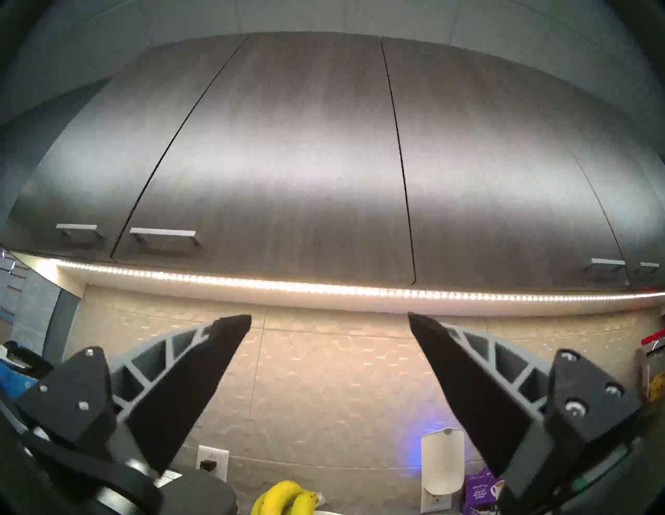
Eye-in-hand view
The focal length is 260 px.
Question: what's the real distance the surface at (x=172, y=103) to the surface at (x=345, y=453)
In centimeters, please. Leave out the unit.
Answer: 92

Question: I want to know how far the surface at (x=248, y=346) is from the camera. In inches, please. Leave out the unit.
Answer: 25

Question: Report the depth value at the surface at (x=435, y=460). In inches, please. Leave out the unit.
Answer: 18

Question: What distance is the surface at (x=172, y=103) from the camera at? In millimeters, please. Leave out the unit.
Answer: 557

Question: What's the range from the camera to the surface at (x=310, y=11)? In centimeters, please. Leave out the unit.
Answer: 116

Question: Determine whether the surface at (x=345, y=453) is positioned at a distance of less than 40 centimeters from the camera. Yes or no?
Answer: No

